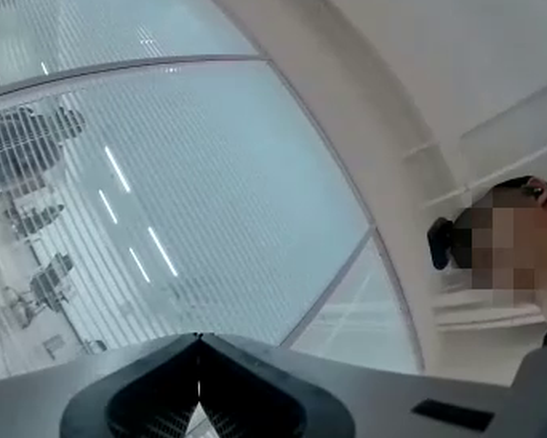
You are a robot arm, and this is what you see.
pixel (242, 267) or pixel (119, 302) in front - Pixel (119, 302).
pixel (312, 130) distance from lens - 51.5 in.
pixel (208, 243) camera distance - 27.6 in.
